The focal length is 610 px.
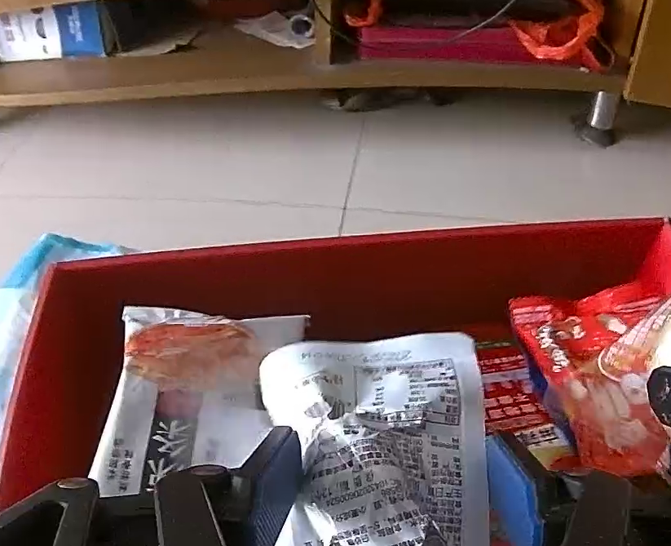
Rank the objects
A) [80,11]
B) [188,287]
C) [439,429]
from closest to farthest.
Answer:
[439,429]
[188,287]
[80,11]

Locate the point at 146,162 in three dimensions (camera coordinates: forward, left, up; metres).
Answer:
(0.848, 0.275, 0.160)

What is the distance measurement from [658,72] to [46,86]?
85.7cm

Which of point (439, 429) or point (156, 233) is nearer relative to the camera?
point (439, 429)

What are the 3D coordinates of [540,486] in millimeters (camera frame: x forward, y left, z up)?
(99, -36, -38)

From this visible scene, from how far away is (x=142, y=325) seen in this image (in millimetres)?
207

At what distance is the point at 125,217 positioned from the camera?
773 mm

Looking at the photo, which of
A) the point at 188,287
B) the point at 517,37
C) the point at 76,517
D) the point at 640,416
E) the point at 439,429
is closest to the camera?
the point at 76,517

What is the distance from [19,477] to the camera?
7.06 inches

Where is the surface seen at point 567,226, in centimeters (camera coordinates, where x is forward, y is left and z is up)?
(24.8, -9.9, 2.1)

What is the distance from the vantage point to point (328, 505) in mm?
140

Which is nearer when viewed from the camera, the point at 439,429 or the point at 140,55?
the point at 439,429

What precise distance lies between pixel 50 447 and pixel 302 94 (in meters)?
0.820

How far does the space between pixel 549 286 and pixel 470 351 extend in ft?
0.395

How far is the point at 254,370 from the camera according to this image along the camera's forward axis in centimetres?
19.8

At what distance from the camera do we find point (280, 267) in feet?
0.808

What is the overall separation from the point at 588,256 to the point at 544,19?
22.80 inches

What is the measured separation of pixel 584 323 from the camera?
0.224 metres

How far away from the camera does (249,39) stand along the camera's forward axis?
0.855m

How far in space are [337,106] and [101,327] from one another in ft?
2.343

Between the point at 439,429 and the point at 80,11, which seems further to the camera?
the point at 80,11

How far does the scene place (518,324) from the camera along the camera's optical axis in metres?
0.241
